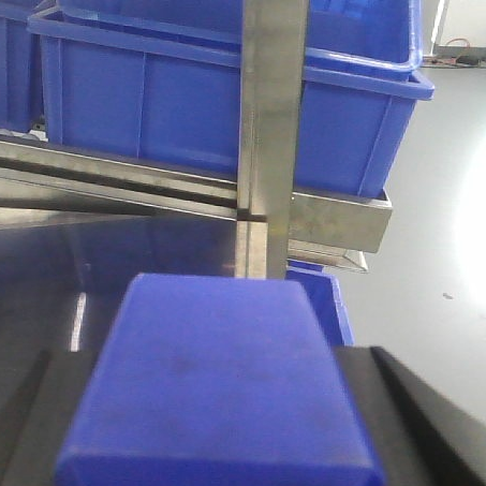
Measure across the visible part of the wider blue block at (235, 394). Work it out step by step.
True size: about 3.9 cm
Opposite edges: (84, 394), (348, 394)
Size in the image = 348 - 84 = 264 px
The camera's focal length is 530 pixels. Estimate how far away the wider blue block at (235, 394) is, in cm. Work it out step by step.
Depth = focal length * true size / size in the image = 530 * 3.9 / 264 = 7.8 cm
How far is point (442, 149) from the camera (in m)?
2.76
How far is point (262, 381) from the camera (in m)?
0.08
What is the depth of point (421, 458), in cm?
8.2
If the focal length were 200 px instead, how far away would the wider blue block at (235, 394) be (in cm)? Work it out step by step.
Depth = focal length * true size / size in the image = 200 * 3.9 / 264 = 3.0 cm
